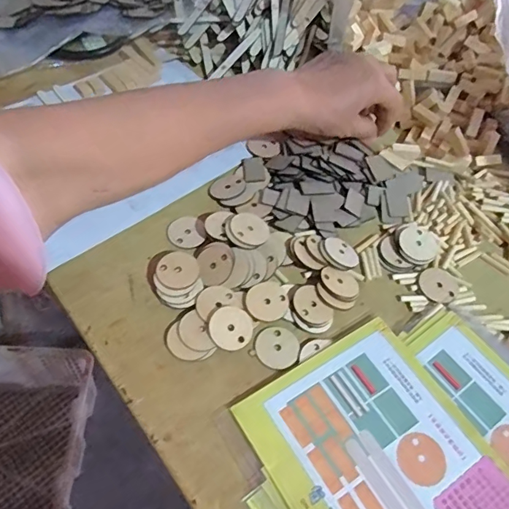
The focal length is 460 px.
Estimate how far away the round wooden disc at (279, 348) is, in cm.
36.2
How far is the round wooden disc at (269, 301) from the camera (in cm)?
37.6
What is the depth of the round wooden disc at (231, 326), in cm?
36.0
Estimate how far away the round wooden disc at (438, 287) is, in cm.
40.0
